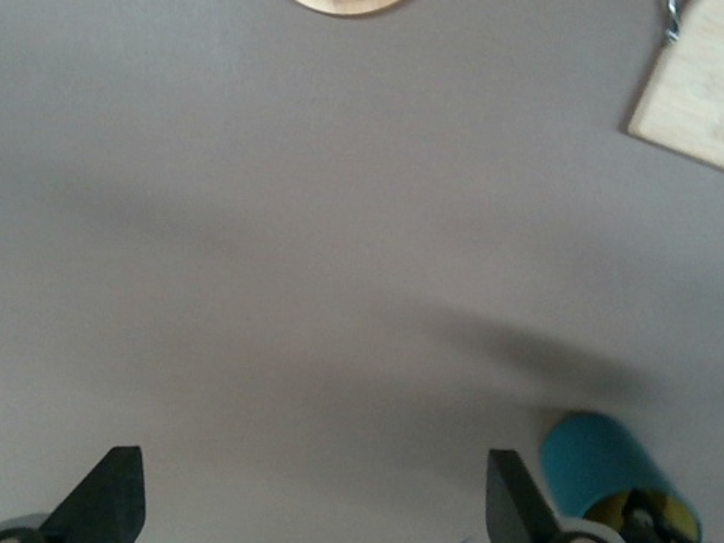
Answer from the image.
Input: Please verify whether the lens is less than 7 inches from point 513,202. Format: JSON
Output: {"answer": false}
Input: Depth reading at point 549,337? Answer in inches. Roughly is fine. Format: JSON
Output: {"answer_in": 18}
Input: Please report the distance between the lens and point 392,284. Answer in inches. Roughly is fine. Format: JSON
Output: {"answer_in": 17}
Input: Judging from the image, how far is point 623,415 from point 549,337? Answer in inches. Roughly is fine. Format: JSON
Output: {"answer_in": 4}
Input: Range to point 623,415? Answer in inches. Roughly is fine. Format: JSON
Output: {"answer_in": 18}
Input: Does point 64,231 fall at a range of less than 12 inches from the camera? Format: JSON
Output: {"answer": false}
Input: What's the distance to point 0,389 from the camera position? Answer in inches. Roughly is fine. Format: JSON
Output: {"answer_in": 19}
